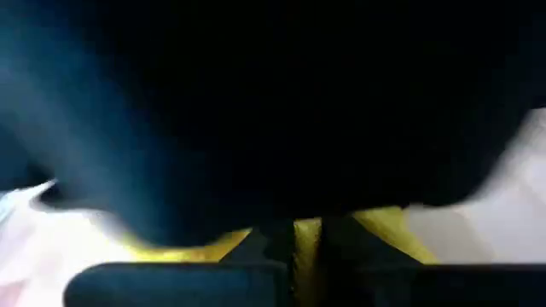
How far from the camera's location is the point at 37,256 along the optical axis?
7.54 inches

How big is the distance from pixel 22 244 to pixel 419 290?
26.5 cm

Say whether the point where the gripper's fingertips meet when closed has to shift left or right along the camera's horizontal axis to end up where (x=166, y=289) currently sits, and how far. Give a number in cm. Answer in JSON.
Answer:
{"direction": "left", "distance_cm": 2.4}

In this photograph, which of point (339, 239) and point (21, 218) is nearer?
point (339, 239)

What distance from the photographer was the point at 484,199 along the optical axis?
0.529 ft

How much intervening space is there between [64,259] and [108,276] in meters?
0.20

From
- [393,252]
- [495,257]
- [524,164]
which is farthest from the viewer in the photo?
[524,164]

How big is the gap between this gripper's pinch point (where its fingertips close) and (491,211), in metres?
0.12

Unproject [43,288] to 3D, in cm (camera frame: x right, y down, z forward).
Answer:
(-15.0, 8.5, 17.6)

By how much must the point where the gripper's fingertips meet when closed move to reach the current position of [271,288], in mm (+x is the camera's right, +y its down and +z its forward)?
(-11, -2, -74)

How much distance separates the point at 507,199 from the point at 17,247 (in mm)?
327

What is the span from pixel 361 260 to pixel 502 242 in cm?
13.8

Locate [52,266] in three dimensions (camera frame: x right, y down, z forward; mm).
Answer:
(-150, 74, 184)

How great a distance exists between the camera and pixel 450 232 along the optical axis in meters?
0.15

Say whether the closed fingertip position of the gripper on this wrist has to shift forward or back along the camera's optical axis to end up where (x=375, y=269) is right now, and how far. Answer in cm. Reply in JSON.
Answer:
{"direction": "back", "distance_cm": 6.3}

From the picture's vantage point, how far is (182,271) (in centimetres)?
3.5

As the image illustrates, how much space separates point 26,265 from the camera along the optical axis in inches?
7.42

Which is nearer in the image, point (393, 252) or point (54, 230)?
point (393, 252)

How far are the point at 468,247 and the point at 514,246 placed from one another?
22 millimetres

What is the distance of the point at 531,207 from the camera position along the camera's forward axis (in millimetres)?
154

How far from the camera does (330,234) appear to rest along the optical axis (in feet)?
0.24

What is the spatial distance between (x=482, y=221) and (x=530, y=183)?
0.04 metres

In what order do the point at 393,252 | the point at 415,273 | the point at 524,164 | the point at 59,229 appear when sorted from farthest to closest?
1. the point at 59,229
2. the point at 524,164
3. the point at 393,252
4. the point at 415,273

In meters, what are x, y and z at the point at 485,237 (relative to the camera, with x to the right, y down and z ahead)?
(0.114, 0.044, 0.149)

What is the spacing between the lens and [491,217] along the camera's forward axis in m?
0.15

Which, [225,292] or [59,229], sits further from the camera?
[59,229]

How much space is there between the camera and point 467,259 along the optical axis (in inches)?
5.66
